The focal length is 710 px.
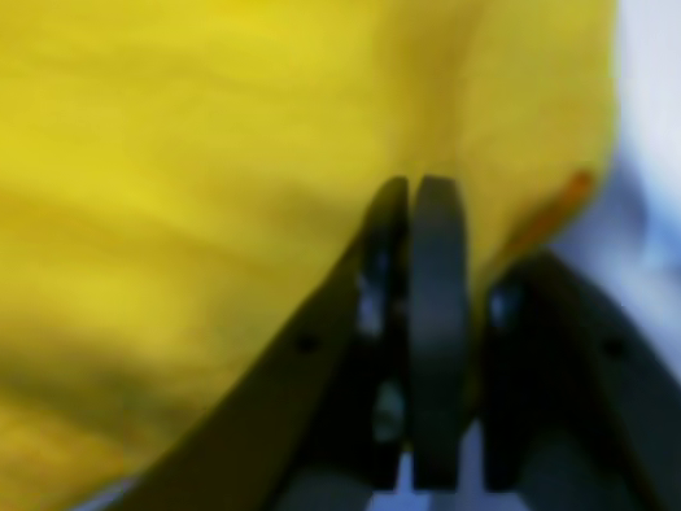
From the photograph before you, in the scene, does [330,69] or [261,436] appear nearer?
[261,436]

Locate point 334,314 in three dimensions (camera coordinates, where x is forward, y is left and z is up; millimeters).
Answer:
(90, 0, -8)

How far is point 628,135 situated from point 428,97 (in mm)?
38

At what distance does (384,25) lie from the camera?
0.129 m

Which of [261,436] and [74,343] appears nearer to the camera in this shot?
[261,436]

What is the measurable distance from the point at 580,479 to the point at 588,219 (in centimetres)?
7.0

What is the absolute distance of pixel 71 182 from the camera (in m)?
0.149

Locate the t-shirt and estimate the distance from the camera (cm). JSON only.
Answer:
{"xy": [78, 87], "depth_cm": 14.6}

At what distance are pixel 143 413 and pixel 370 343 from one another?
79 millimetres

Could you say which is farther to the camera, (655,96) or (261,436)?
(655,96)

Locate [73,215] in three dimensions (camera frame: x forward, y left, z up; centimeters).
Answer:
(15.0, 5.1, 0.7)

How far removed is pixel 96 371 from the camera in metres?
0.152

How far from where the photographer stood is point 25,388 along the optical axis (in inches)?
6.24

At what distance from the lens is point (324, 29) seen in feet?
0.436

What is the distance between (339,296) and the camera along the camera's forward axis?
9.3cm

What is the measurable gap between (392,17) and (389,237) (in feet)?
0.159

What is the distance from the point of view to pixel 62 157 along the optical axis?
149 millimetres

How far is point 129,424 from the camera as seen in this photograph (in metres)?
0.154
